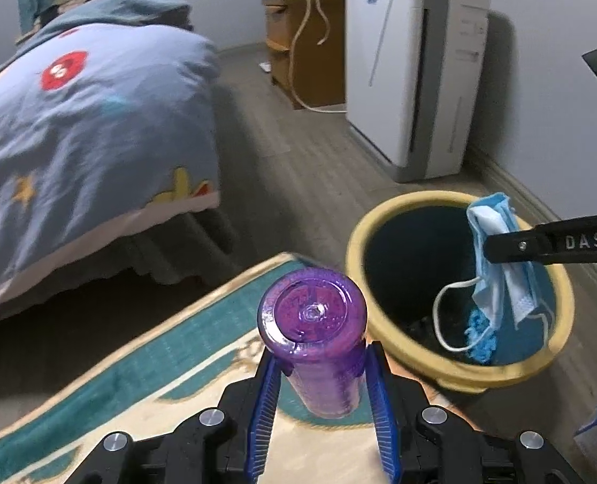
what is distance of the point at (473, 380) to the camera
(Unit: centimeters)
Approx. 22.0 cm.
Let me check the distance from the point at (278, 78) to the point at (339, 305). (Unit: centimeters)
Approx. 157.2 cm.
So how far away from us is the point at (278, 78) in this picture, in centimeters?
Approx. 144.0 cm.
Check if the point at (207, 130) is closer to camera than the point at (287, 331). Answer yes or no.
No.
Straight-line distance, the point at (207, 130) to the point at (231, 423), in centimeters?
Approx. 35.8 cm.
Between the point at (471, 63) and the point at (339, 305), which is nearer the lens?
The point at (339, 305).
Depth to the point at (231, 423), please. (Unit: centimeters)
Approx. 7.0 cm.
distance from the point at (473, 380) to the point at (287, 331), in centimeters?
Approx. 20.8 cm.
